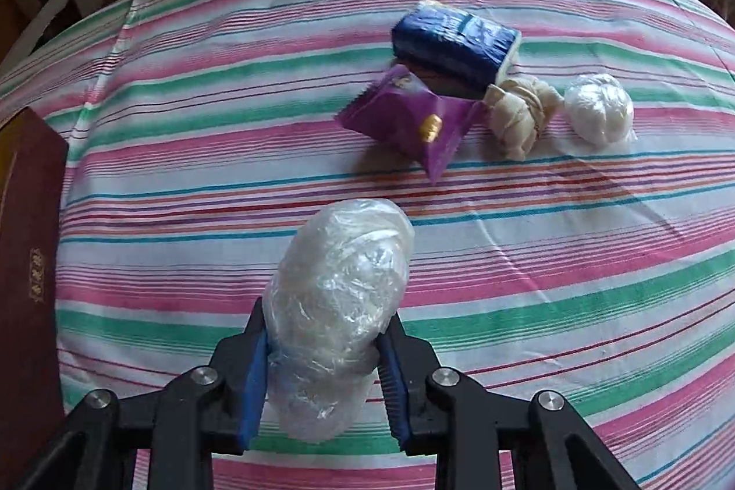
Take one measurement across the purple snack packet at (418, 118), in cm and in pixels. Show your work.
True size ≈ 5.5 cm
Edge pixels: (368, 87), (459, 144)
Size in the image = sqrt((459 - 368)^2 + (144 - 87)^2) = 107 px
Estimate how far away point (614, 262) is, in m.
0.137
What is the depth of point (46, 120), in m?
0.279
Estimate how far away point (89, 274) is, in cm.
18.2
